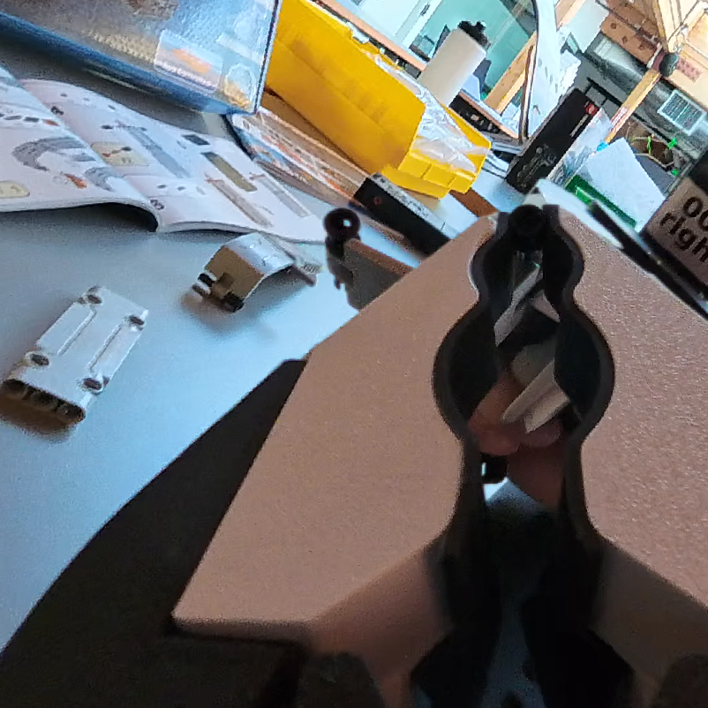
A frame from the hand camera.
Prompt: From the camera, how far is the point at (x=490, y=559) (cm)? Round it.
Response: 27cm

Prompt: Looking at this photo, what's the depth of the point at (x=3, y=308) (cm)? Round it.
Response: 28cm

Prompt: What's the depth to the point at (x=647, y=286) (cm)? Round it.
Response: 10cm

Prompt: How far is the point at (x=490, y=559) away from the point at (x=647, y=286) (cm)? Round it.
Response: 19cm

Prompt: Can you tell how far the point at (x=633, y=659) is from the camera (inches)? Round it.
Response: 3in

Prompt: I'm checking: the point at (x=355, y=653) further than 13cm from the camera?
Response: no

